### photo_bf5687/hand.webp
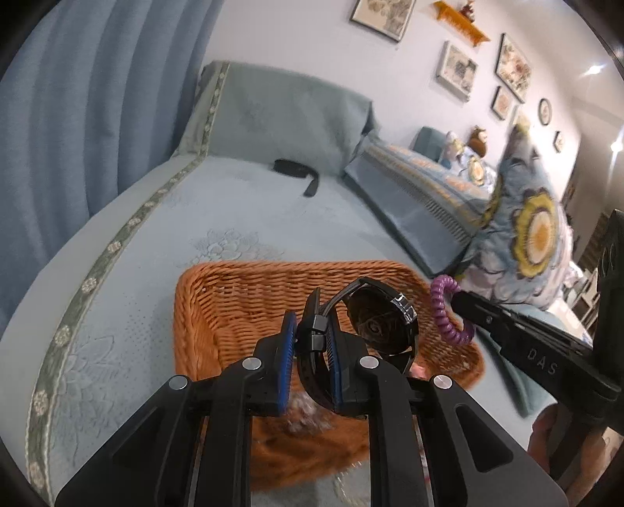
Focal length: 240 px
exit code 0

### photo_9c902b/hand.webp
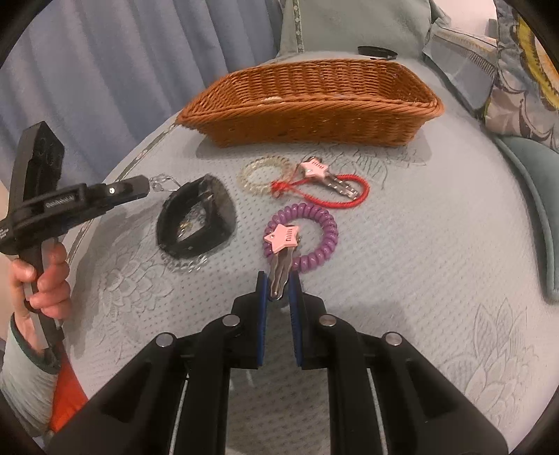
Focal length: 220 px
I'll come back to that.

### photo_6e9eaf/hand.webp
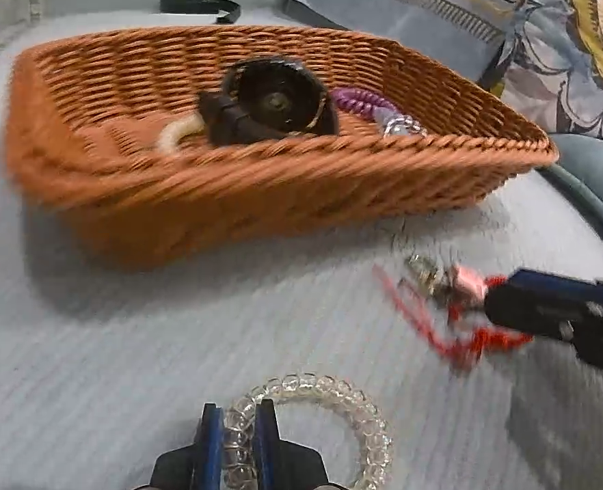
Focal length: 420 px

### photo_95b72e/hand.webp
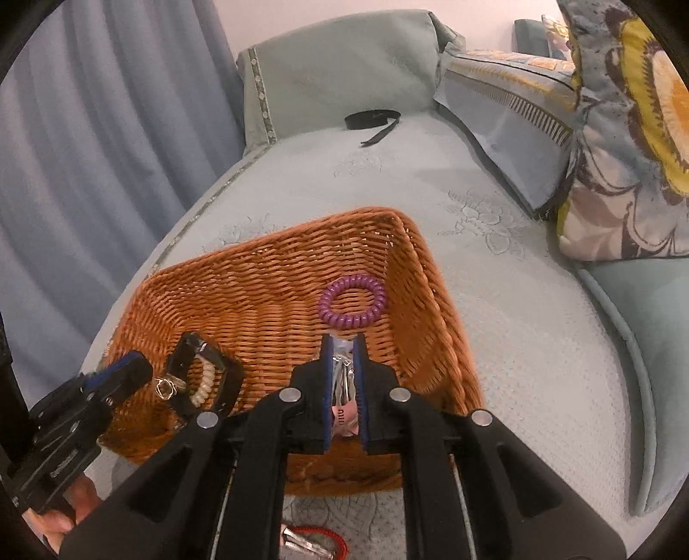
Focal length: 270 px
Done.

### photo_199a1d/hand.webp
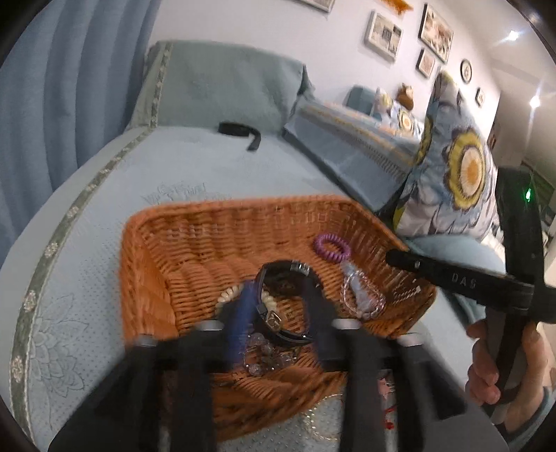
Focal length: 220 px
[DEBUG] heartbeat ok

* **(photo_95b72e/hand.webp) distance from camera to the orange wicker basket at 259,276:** 23 cm
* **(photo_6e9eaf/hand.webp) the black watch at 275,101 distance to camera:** 21 cm
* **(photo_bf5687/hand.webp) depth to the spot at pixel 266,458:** 12 cm
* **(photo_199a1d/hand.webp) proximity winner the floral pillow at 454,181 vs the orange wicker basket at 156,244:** The orange wicker basket
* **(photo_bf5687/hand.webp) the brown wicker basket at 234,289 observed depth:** 23 cm
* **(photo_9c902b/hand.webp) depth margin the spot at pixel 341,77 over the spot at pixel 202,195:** 12 cm
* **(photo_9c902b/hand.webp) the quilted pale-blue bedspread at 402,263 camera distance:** 13 cm
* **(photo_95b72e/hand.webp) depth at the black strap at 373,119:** 72 cm
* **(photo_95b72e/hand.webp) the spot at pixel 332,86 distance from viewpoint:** 76 cm
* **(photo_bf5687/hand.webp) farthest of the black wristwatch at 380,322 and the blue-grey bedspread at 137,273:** The blue-grey bedspread
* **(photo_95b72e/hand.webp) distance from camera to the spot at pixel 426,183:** 37 cm
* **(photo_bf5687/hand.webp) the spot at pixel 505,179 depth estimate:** 32 cm
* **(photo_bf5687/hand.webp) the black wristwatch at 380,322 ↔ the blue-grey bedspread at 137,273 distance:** 29 cm
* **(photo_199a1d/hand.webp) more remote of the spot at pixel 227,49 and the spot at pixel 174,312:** The spot at pixel 227,49
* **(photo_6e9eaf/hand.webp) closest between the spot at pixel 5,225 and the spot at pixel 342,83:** The spot at pixel 5,225
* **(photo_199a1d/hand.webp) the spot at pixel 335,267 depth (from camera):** 25 cm
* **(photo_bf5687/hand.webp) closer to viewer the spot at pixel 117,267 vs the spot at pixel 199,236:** The spot at pixel 117,267
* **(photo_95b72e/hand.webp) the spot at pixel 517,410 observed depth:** 14 cm
